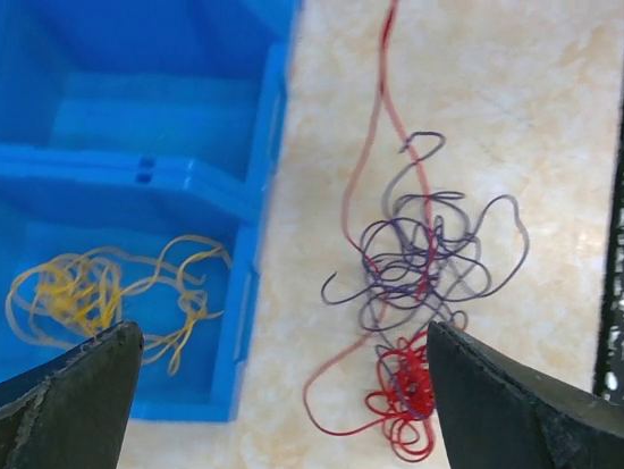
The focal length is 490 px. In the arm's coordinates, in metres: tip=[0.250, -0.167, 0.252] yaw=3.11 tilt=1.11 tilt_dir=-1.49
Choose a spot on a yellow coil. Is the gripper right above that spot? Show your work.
Yellow coil: at (78, 290)
Spot straight below the gripper: (349, 367)
Offset right in the picture ≈ -0.201 m
Offset up in the picture ≈ 0.057 m
Picture right, in the arm's axes = (cos(yaw), sin(yaw)) = (cos(3.11), sin(3.11)) = (-1.000, 0.032)
Picture up, in the arm's axes = (-sin(yaw), cos(yaw)) = (-0.032, -1.000)
Move = offset right * picture right + offset up * picture up = -0.201 * (-1.000, 0.032) + 0.057 * (-0.032, -1.000) = (0.199, -0.063) m
Goal = tip + move = (0.250, -0.167) + (0.199, -0.063) = (0.449, -0.230) m
Distance to move = sqrt(0.199^2 + (-0.063)^2) = 0.209 m
Lined up (within 0.02 m)? 0.209 >= 0.02, so no
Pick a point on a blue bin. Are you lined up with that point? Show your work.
Blue bin: at (89, 82)
Spot straight below the gripper: (349, 367)
Offset right in the picture ≈ -0.239 m
Offset up in the picture ≈ 0.267 m
Picture right, in the arm's axes = (cos(yaw), sin(yaw)) = (cos(3.11), sin(3.11)) = (-1.000, 0.032)
Picture up, in the arm's axes = (-sin(yaw), cos(yaw)) = (-0.032, -1.000)
Move = offset right * picture right + offset up * picture up = -0.239 * (-1.000, 0.032) + 0.267 * (-0.032, -1.000) = (0.230, -0.275) m
Goal = tip + move = (0.250, -0.167) + (0.230, -0.275) = (0.480, -0.442) m
Distance to move = sqrt(0.230^2 + (-0.275)^2) = 0.359 m
Lined up (within 0.02 m)? 0.359 >= 0.02, so no
